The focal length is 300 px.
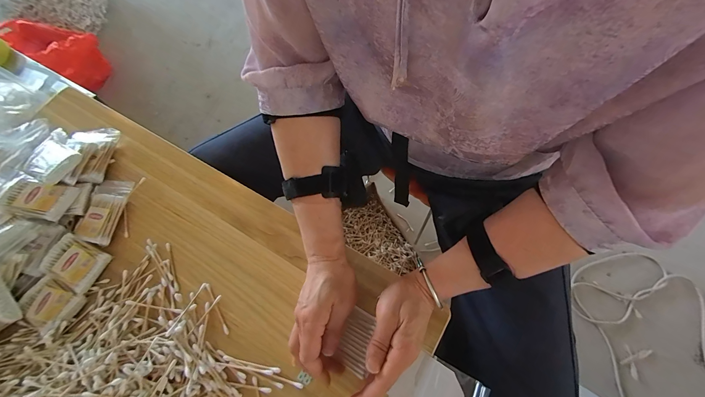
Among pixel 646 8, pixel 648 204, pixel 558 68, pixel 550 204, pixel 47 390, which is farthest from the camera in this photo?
pixel 47 390

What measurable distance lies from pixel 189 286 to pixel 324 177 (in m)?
0.245

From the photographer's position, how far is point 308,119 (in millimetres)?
314

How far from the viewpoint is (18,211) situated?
40.0 centimetres

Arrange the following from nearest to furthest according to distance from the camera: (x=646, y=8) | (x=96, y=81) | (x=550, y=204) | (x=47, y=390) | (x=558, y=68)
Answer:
1. (x=646, y=8)
2. (x=558, y=68)
3. (x=550, y=204)
4. (x=47, y=390)
5. (x=96, y=81)

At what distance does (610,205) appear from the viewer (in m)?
0.234

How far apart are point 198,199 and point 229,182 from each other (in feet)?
0.169

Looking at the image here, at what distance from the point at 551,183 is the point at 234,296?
0.387 meters

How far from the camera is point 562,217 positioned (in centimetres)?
26.0

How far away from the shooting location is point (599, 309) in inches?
30.72

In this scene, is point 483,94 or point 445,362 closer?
point 483,94

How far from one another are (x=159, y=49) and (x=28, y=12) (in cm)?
45.5

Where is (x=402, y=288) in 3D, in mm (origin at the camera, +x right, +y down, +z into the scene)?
(53, 96, 318)

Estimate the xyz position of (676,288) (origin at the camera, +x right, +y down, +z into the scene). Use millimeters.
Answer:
(841, 234, 775)

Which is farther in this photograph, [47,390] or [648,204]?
[47,390]

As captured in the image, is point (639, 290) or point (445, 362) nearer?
point (445, 362)

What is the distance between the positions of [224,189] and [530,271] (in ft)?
1.333

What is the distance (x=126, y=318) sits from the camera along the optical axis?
377mm

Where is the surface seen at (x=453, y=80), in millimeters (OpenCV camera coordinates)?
(73, -85, 216)

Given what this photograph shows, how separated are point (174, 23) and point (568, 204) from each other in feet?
5.019

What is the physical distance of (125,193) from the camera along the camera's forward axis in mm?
447

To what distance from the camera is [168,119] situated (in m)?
1.113

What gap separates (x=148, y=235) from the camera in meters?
0.428
